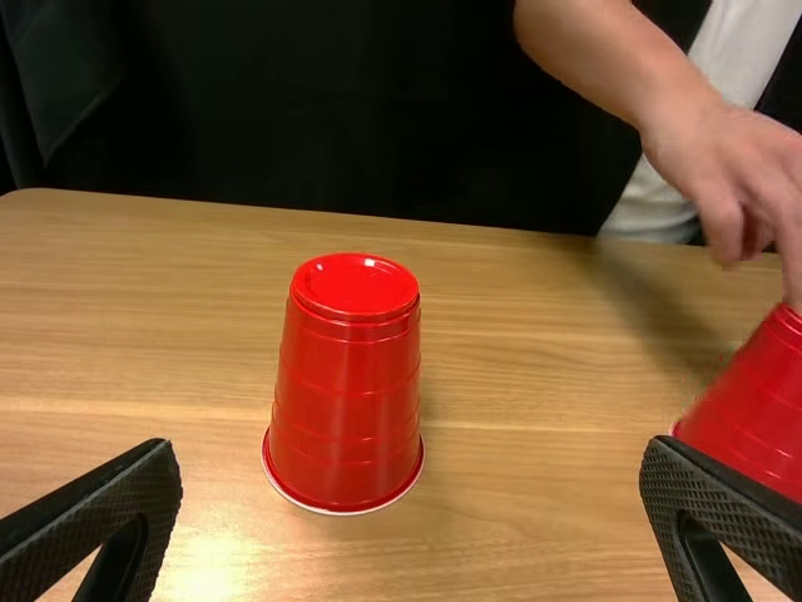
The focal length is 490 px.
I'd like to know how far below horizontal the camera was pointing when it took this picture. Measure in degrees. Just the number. 31
